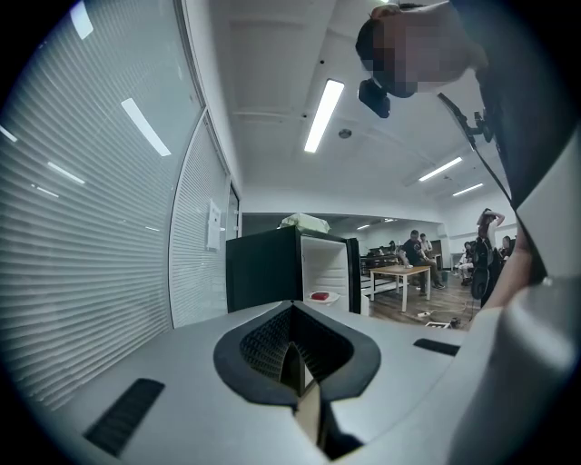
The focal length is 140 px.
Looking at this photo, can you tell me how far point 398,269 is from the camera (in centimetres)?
239.3

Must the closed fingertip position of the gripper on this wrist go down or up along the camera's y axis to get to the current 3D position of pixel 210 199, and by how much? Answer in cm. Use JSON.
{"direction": "up", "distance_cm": 40.9}

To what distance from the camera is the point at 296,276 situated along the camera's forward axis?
0.968 feet

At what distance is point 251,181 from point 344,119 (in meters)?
2.419

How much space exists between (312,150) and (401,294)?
12.588ft

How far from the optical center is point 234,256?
1.522 feet

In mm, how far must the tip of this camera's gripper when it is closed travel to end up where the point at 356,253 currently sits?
574

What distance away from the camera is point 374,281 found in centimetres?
285.4

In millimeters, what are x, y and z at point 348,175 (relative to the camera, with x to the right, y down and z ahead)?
(1602, -1617, 3455)

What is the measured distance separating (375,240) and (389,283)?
154.2 centimetres

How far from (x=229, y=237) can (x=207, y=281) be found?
117.5 cm

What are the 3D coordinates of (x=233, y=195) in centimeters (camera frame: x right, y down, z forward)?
(-108.4, -75.1, 250.7)

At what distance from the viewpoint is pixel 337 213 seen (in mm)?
3269

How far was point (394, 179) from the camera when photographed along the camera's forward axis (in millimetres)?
3773

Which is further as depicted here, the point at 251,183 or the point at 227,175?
the point at 251,183

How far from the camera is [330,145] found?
2.841 m

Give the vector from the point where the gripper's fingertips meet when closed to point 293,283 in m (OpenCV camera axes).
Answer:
(0.001, 0.056, 0.185)

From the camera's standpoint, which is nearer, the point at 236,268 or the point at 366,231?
the point at 236,268

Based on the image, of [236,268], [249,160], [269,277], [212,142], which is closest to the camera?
[269,277]

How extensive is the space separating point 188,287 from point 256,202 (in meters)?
2.484

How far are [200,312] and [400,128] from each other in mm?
4517

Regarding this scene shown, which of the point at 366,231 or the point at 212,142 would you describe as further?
the point at 366,231

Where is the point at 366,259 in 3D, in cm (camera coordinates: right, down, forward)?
(224.3, 73.0, 370.9)

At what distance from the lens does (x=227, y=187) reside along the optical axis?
1814 millimetres

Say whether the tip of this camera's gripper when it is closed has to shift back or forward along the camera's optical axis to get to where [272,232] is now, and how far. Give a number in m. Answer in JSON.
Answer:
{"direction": "forward", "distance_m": 0.242}

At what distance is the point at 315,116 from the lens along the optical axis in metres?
1.473

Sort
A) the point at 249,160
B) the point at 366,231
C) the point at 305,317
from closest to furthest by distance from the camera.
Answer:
the point at 305,317, the point at 249,160, the point at 366,231
